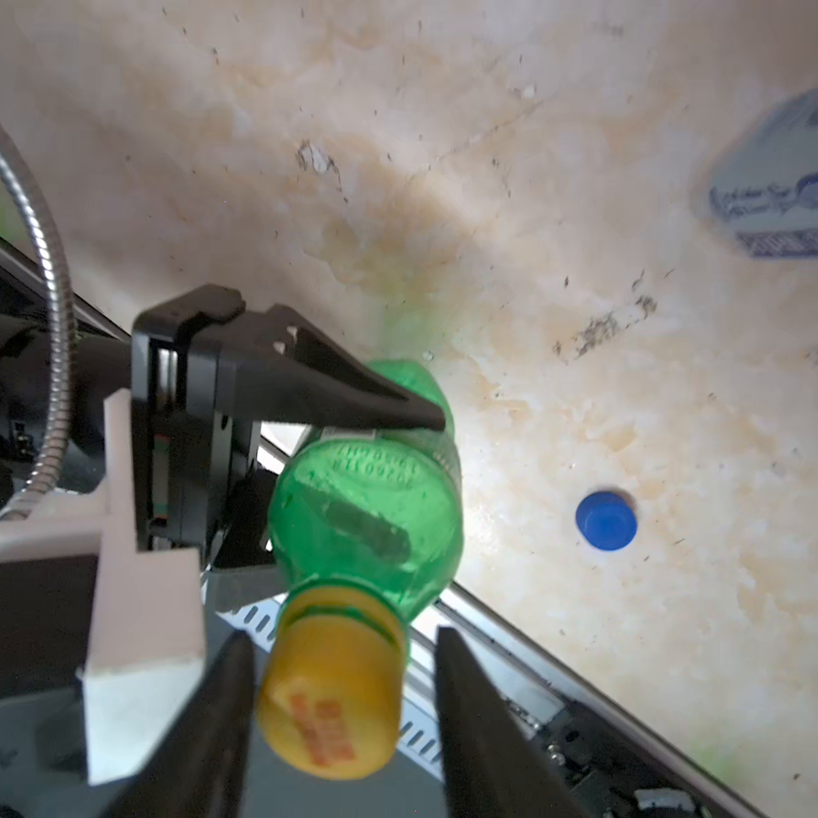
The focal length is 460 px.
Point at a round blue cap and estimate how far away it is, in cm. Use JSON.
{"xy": [604, 519], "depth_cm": 28.0}
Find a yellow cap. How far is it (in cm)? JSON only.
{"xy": [332, 697], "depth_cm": 8.5}
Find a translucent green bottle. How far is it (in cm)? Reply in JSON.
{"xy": [366, 509], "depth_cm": 13.0}
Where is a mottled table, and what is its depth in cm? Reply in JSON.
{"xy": [679, 356], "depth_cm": 26.3}
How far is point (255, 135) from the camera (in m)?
0.27
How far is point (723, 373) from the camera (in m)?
0.26
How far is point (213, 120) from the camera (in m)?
0.27
